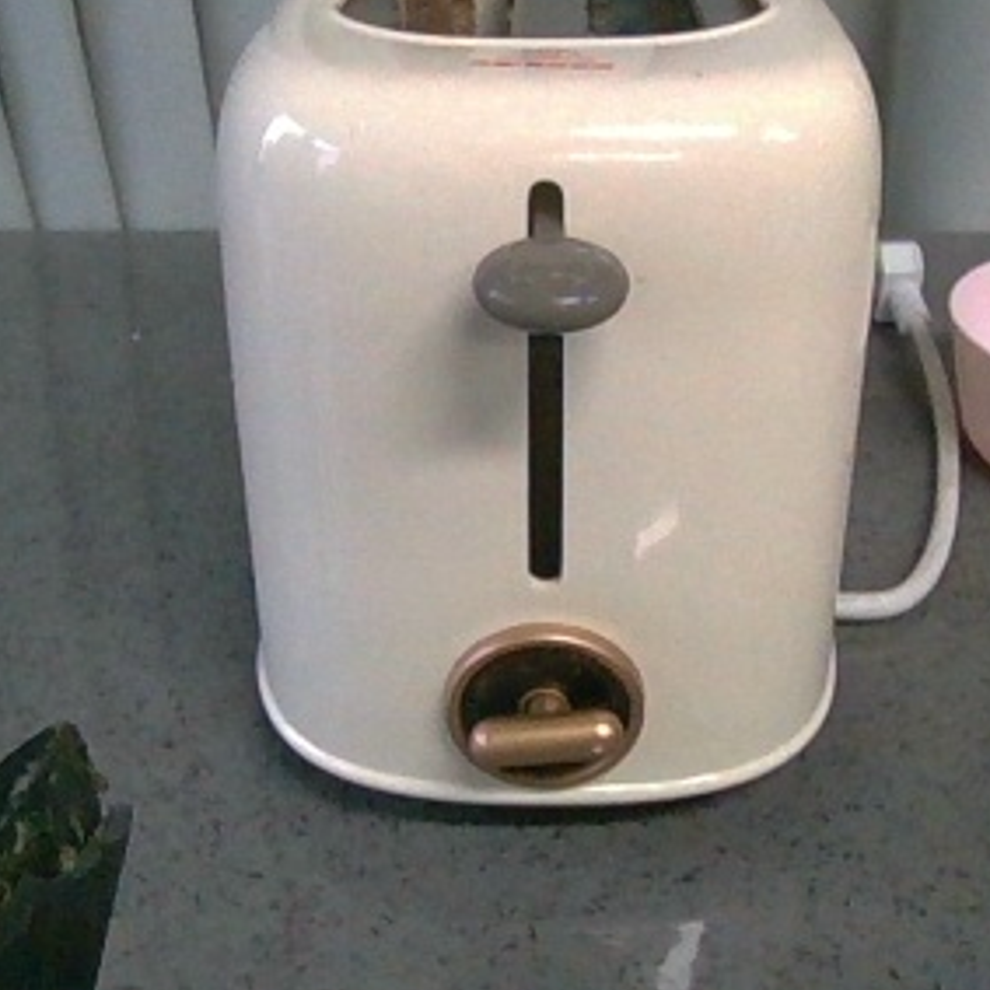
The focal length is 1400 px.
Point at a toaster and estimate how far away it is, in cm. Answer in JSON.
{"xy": [547, 264], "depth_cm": 21.7}
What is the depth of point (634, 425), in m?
0.250
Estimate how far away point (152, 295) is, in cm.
55.6
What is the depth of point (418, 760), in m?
0.286
